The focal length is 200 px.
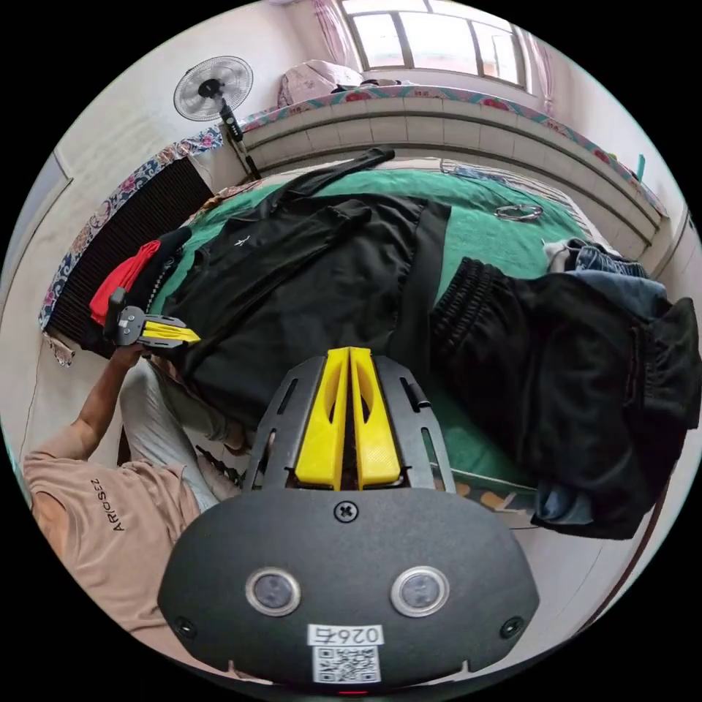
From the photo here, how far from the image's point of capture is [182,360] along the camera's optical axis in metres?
0.360

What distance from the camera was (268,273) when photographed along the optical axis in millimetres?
410

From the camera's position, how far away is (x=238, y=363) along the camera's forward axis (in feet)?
1.116

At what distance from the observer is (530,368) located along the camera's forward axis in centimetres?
22.5

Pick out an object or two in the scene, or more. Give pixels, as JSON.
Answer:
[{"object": "standing fan", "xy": [212, 80]}, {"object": "red garment", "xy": [121, 278]}]

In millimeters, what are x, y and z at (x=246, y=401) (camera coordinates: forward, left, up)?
(310, 176, -76)

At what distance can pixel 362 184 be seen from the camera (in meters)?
0.505

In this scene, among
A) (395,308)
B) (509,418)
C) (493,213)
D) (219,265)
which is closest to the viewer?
(509,418)

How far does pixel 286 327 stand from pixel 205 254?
495mm

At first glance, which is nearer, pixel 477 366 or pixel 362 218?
pixel 477 366

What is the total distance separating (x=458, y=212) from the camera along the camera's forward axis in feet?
1.289

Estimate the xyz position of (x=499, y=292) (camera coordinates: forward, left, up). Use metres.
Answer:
(0.251, -0.219, 0.093)

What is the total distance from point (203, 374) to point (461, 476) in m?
0.463

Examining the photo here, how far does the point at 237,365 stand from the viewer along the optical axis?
339 millimetres

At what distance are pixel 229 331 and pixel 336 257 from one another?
268 millimetres

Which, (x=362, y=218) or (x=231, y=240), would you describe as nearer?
(x=362, y=218)

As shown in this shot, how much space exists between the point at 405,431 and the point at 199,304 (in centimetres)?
56.1

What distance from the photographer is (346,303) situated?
0.332m
